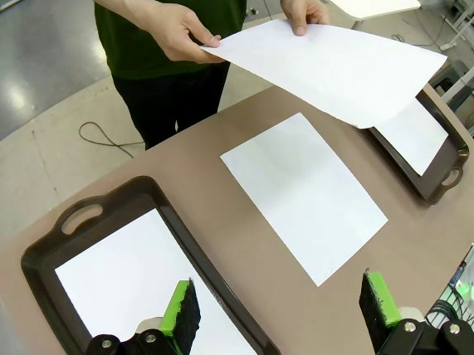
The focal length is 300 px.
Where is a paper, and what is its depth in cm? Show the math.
Pixel: (307, 194)
Opposite edges: (260, 134), (353, 254)
Apparent span = √((353 - 260)² + (254 - 134)²) = 152 px
Physical span ≈ 29.5 cm
Distance from the camera = focal length · physical span / apparent span = 300 · 29.5 / 152 = 58.2 cm
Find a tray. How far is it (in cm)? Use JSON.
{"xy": [443, 174], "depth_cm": 66.4}
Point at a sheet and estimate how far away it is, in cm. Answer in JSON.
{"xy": [414, 133], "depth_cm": 68.4}
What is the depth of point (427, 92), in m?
0.763
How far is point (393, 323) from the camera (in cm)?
10.1
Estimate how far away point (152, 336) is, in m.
0.097
